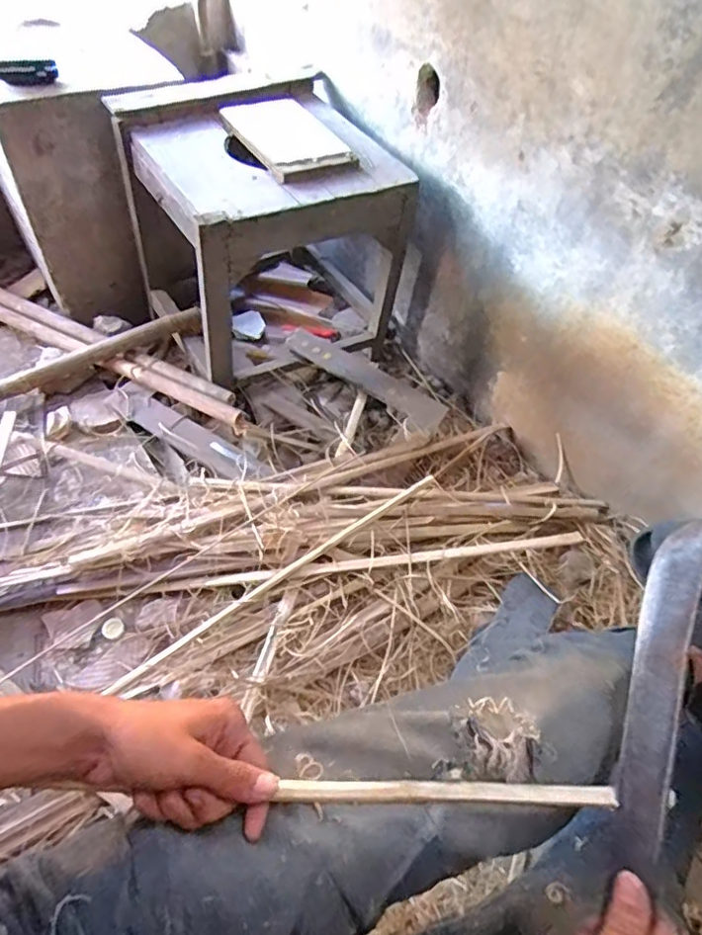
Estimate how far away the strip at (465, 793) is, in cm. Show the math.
Endpoints: (276, 791), (615, 795)
Actual size ≈ 23.6 cm
Size in pixels = sqrt((615 - 276)^2 + (795 - 791)^2) = 339 px
Focal length ≈ 580 px
Distance = focal length * actual size / size in pixels = 580 * 23.6 / 339 = 40.4 cm
